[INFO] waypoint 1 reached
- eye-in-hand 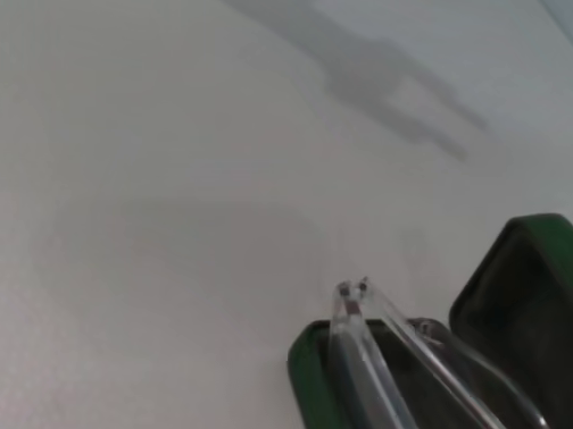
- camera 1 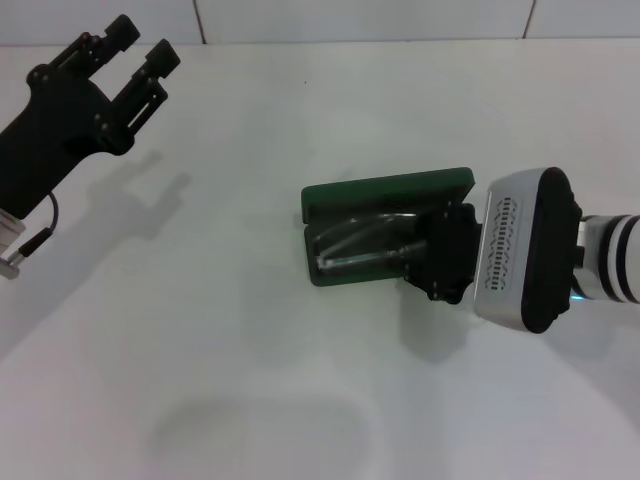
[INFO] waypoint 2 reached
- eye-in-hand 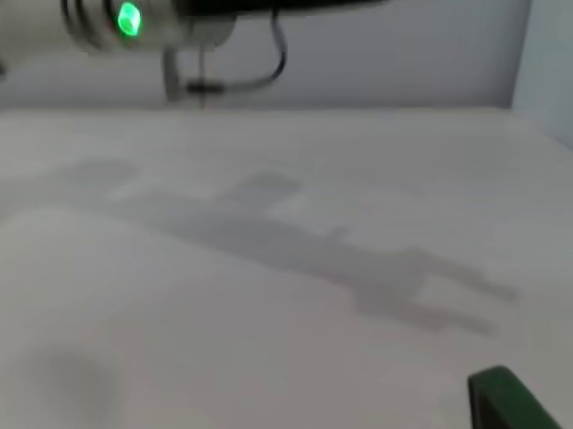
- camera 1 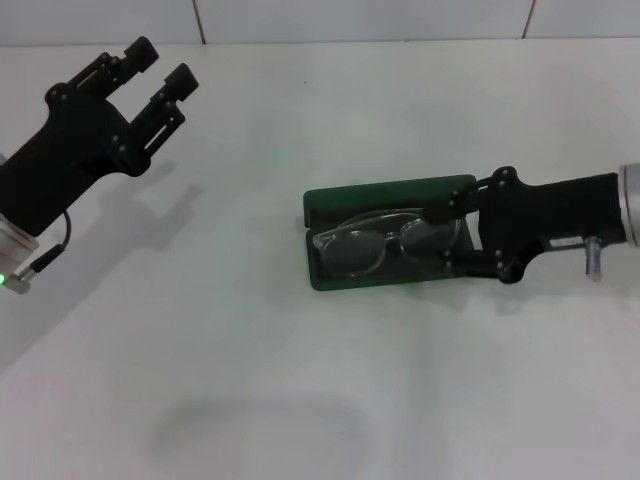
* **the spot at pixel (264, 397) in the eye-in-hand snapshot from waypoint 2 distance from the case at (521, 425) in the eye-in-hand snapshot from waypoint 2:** 148 millimeters
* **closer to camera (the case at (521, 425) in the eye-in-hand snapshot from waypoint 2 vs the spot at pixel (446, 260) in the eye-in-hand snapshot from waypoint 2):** the case at (521, 425) in the eye-in-hand snapshot from waypoint 2
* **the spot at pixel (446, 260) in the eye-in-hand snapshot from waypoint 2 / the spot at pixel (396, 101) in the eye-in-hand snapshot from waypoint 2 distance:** 330 millimeters
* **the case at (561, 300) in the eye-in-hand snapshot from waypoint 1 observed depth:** 203 millimeters
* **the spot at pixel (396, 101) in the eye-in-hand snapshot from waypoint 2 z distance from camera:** 790 millimeters
